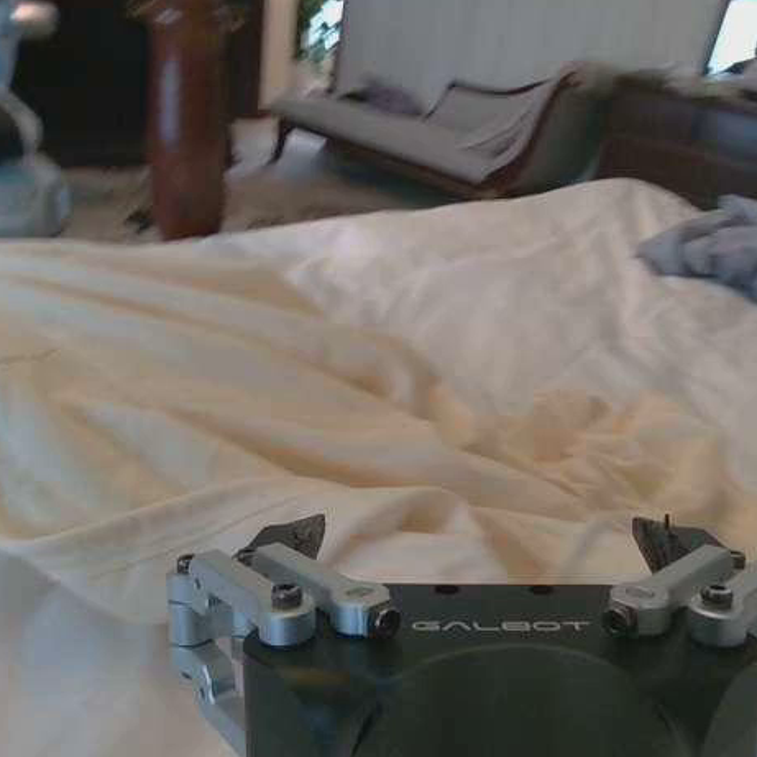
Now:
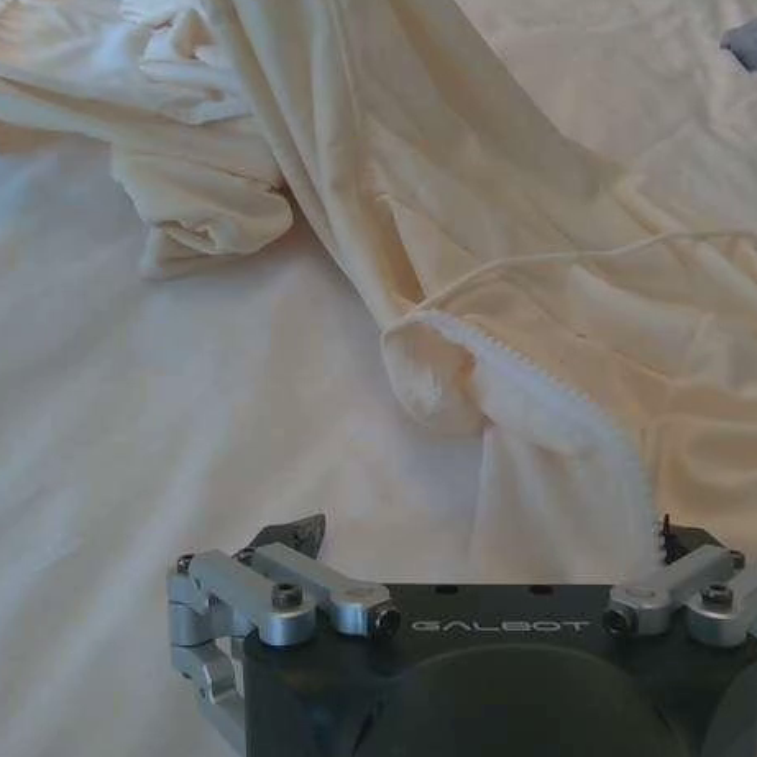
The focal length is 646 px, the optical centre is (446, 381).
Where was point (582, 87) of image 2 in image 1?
[497, 316]
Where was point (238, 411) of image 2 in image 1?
[111, 722]
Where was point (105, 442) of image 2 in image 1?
out of view
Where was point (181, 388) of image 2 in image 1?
[56, 700]
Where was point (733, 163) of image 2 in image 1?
[637, 379]
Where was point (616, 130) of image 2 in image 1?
[526, 357]
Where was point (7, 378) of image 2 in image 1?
out of view
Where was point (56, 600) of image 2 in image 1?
out of view
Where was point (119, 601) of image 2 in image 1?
out of view
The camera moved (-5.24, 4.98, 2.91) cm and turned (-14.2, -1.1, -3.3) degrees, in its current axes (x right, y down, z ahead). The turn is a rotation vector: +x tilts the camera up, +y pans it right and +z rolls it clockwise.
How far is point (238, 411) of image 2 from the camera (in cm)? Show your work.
In image 1: (111, 722)
Lens distortion: small
Without the rotation = (111, 722) rotated by (14.2, 1.1, 3.3) degrees = (142, 519)
Parallax in y = 519 − 411 = 108 px
Pixels from centre = 519 − 381 = 138 px
Depth = (focal length × move down − pixels from centre × move ahead) ÷ parallax = (646 × 4.98 − 138 × 2.91) ÷ 108 = (3217.08 − 401.58) ÷ 108 = 2815.5 ÷ 108 = 26.1 cm
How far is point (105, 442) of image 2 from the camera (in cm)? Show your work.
In image 1: out of view, so can't triangulate
Depth ≈ 23.0 cm
